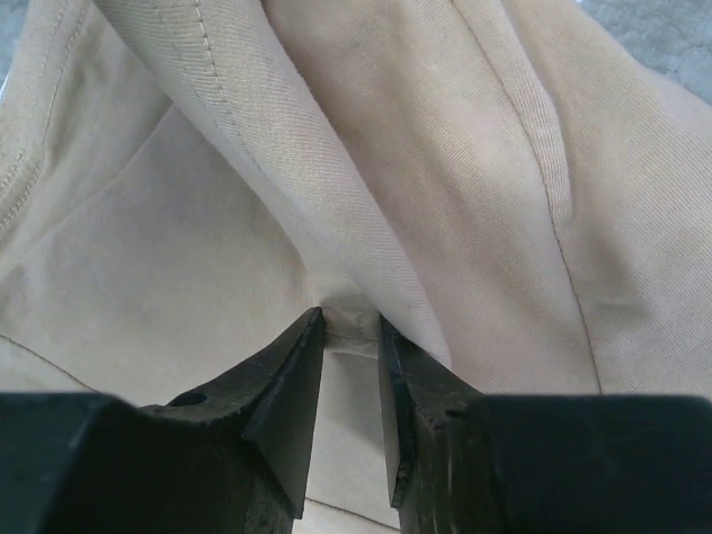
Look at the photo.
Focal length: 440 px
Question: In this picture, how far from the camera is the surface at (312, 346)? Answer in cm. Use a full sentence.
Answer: The depth of the surface at (312, 346) is 12.7 cm.

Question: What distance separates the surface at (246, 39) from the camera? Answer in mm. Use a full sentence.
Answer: Relative to the camera, the surface at (246, 39) sits at a depth of 94 mm.

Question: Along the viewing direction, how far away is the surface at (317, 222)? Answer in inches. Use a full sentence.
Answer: The camera sees the surface at (317, 222) at a depth of 4.3 in.

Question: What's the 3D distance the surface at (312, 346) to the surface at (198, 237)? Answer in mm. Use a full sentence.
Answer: As the crow flies, the surface at (312, 346) to the surface at (198, 237) is 70 mm.

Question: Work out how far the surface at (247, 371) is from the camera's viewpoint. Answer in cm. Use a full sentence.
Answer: The estimated depth of the surface at (247, 371) from the camera is 9.2 cm.

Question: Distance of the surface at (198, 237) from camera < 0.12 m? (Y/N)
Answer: N

